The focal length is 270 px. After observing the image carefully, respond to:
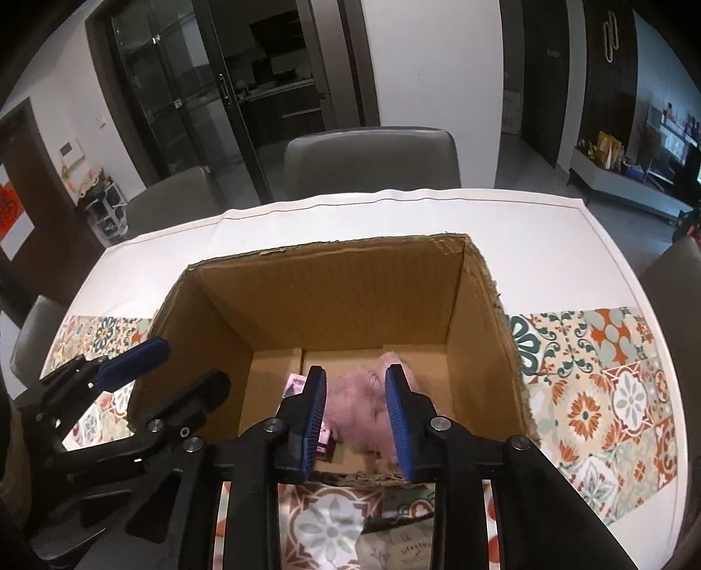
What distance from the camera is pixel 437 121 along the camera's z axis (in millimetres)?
988

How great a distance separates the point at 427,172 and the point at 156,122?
1.72 meters

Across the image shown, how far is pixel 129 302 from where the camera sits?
0.43 m

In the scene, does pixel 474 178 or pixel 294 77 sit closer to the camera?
pixel 474 178

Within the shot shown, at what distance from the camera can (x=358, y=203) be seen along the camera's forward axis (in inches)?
18.71

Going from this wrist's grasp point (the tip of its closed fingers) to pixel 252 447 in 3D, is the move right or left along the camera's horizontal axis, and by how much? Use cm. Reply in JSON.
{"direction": "left", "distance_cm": 3.0}

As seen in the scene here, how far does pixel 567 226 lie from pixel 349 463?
51.3 cm

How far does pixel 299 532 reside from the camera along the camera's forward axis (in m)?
0.18

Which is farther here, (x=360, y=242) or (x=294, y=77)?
(x=294, y=77)

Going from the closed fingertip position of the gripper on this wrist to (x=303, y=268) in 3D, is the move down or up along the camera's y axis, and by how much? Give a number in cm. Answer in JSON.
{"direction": "up", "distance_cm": 6.1}

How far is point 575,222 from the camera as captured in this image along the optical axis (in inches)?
14.70

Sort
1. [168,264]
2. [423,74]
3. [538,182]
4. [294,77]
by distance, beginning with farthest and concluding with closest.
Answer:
1. [294,77]
2. [538,182]
3. [423,74]
4. [168,264]

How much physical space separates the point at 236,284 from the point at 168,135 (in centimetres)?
174.2

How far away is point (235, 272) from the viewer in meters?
0.20

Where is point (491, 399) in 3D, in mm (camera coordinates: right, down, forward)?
(79, 56, 135)

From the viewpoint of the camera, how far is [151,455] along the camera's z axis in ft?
0.21

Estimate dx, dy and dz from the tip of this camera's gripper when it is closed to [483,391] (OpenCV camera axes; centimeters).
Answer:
(8.0, 2.0, 2.2)

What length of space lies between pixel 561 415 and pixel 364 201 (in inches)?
17.81

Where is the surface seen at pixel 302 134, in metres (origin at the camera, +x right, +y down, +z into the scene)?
(-0.606, -1.979, 2.707)

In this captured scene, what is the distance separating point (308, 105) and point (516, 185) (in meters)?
2.31

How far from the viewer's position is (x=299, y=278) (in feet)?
0.66

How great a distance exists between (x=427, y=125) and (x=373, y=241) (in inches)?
46.38

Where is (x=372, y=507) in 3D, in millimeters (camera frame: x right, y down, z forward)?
(16, 186, 193)

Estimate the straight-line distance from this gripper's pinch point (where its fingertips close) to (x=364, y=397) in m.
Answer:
0.10

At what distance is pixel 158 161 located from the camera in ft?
4.18

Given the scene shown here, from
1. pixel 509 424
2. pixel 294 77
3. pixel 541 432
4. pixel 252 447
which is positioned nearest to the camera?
pixel 252 447

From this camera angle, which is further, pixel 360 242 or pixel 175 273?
pixel 175 273
